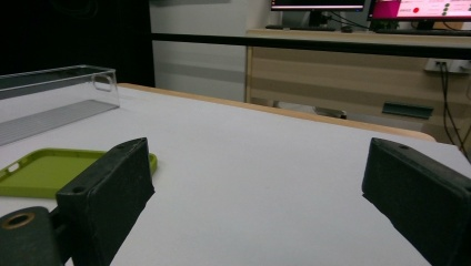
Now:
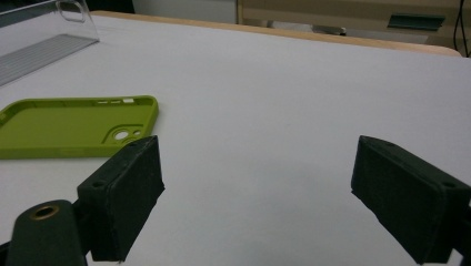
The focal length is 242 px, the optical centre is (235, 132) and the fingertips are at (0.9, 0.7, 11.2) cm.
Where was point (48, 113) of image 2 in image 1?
[62, 161]
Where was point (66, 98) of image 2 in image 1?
[80, 149]
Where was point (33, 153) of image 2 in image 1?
[42, 193]
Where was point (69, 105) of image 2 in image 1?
[81, 156]
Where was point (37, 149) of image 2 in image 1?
[46, 189]
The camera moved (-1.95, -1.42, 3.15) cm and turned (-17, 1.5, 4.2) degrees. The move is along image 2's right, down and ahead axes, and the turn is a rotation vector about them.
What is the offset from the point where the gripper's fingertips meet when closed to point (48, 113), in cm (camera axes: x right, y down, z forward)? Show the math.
Same point in image 1: (62, 161)
Lens distortion: small, but the point shifts too little to triangulate reliably
Depth ≈ 24.9 cm
Right of the camera ≈ -19.4 cm
Down from the camera ≈ -2.0 cm
From the fingertips = (right, down, depth) − fingertips = (-19.4, -2.0, 24.9) − (0.9, 0.7, 11.2) = (-20.3, -2.7, 13.7) cm
Between the fingers? no
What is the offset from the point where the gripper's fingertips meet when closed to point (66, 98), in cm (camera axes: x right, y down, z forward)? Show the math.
Same point in image 1: (80, 149)
Lens distortion: small, but the point shifts too little to triangulate reliably
Depth ≈ 25.5 cm
Right of the camera ≈ -18.0 cm
Down from the camera ≈ -3.7 cm
From the fingertips = (right, down, depth) − fingertips = (-18.0, -3.7, 25.5) − (0.9, 0.7, 11.2) = (-18.9, -4.4, 14.3) cm
Between the fingers? no
